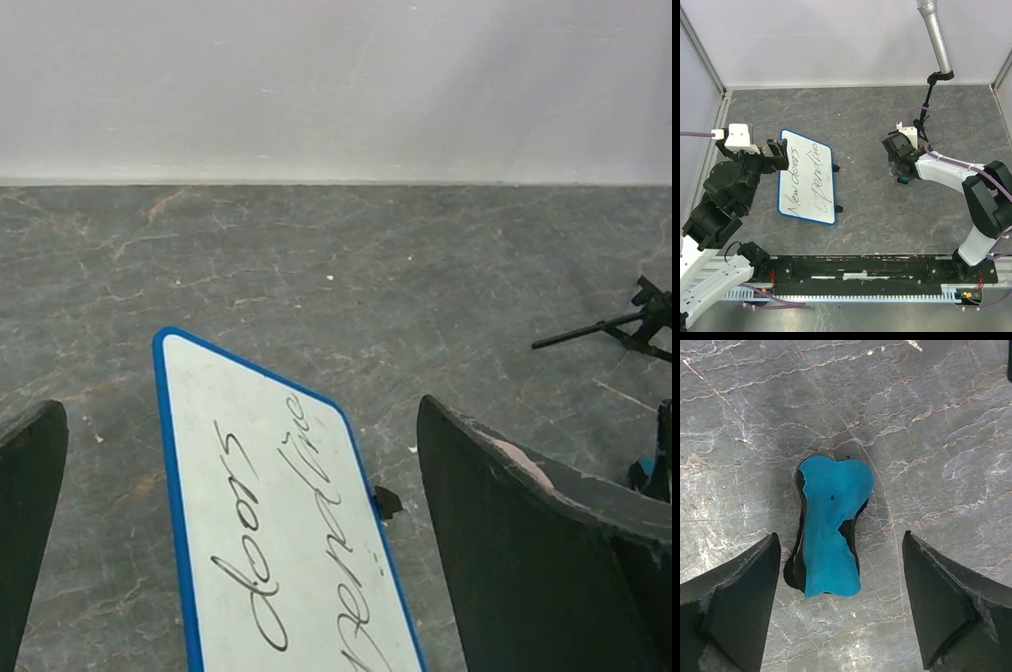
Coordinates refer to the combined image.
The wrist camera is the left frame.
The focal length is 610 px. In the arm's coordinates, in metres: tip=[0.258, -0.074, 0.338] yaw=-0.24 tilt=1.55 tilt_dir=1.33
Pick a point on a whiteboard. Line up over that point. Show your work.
Whiteboard: at (275, 504)
Spot straight below the gripper: (214, 605)
Error right in the picture ~ 0.037 m
Error up in the picture ~ 0.071 m
Picture right, in the arm's axes = (cos(yaw), sin(yaw)) = (cos(-0.24), sin(-0.24)) = (0.971, -0.238)
Picture up, in the arm's axes = (-sin(yaw), cos(yaw)) = (0.238, 0.971)
Move = error right * picture right + error up * picture up = 0.037 * (0.971, -0.238) + 0.071 * (0.238, 0.971) = (0.053, 0.060) m
Target = tip + move = (0.258, -0.074) + (0.053, 0.060) = (0.311, -0.014) m
Length of the move = sqrt(0.053**2 + 0.060**2) = 0.080 m
Lined up already (within 0.02 m)? 0.080 >= 0.02, so no
